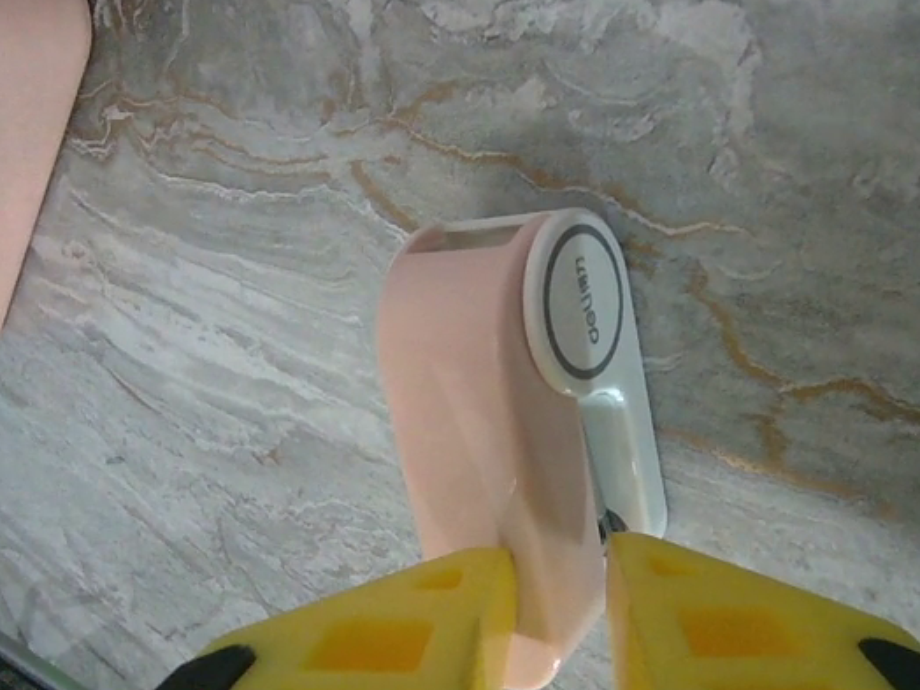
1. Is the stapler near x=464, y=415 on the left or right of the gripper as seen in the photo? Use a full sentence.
Compared with the jaws, the stapler near x=464, y=415 is off to the left.
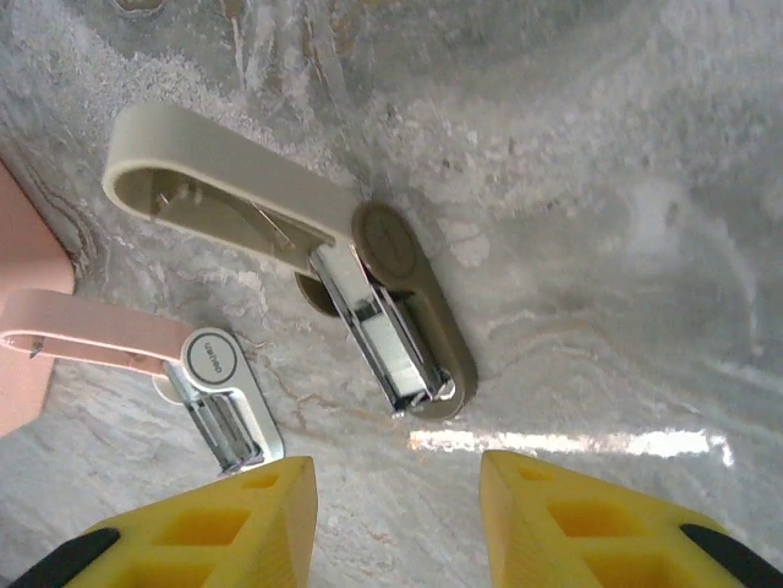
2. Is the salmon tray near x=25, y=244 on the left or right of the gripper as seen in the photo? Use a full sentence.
Compared with the jaws, the salmon tray near x=25, y=244 is off to the left.
